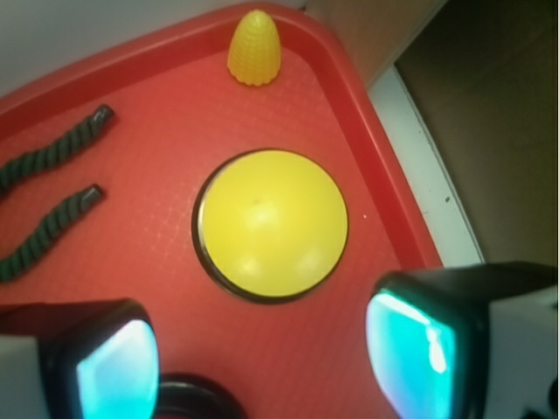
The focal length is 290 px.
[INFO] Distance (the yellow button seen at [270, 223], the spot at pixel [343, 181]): 7.1 centimetres
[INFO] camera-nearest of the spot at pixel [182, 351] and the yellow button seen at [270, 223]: the yellow button seen at [270, 223]
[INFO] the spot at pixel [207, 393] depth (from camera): 15.4 centimetres
